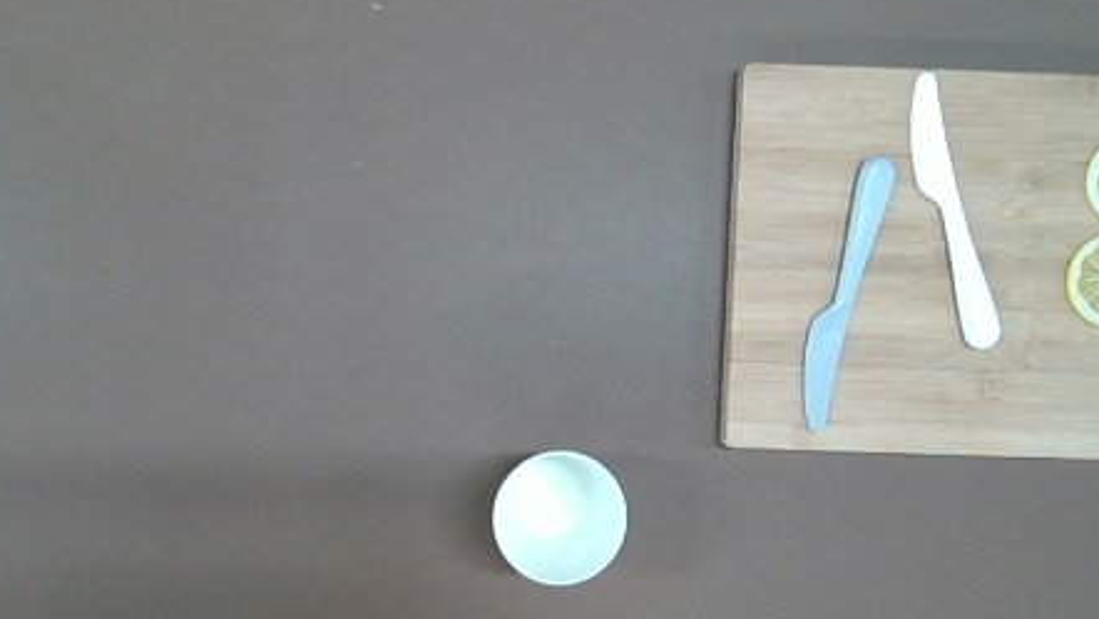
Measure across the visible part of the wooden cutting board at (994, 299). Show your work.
True size ≈ 23.9 cm
Edges: (988, 454), (1003, 74)
Apparent size = √((1003 - 988)² + (454 - 74)²) = 380 px
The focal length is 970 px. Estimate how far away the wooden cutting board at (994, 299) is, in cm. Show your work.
Distance from the camera = focal length × true size / apparent size = 970 × 23.9 / 380 = 61.0 cm
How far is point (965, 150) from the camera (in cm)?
59.8
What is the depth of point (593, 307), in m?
0.618
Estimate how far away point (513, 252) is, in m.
0.614
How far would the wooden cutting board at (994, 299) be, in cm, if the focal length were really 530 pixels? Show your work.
Distance from the camera = focal length × true size / apparent size = 530 × 23.9 / 380 = 33.3 cm
